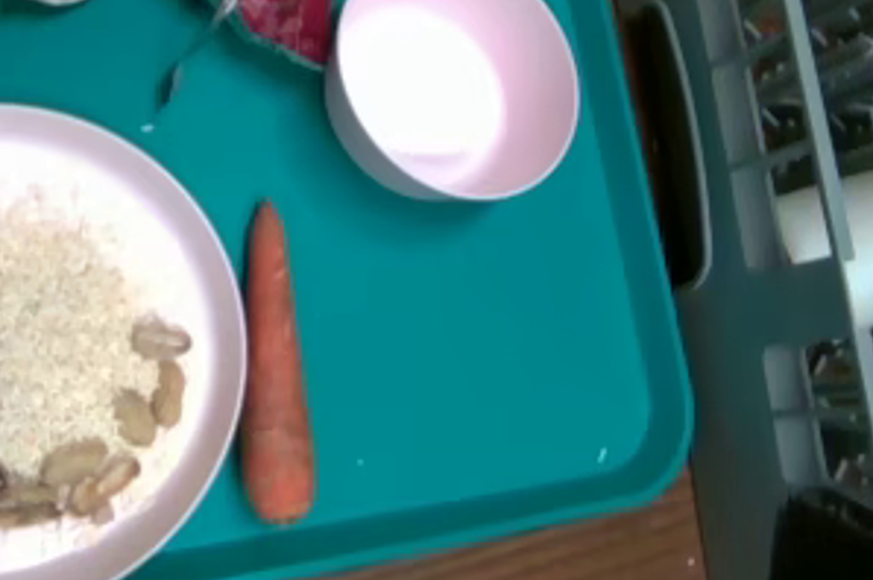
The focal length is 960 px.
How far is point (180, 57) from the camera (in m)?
0.424
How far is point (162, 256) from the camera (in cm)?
38.8
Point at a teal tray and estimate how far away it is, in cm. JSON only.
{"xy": [499, 391], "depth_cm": 44.0}
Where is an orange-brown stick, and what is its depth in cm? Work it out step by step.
Pixel: (276, 435)
Endpoints: (276, 212), (276, 522)
Apparent span = 522 - 212 = 310 px
Real span ~ 12.6 cm
Depth = focal length * real span / apparent span = 960 * 12.6 / 310 = 39.0 cm
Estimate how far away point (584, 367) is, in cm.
46.0
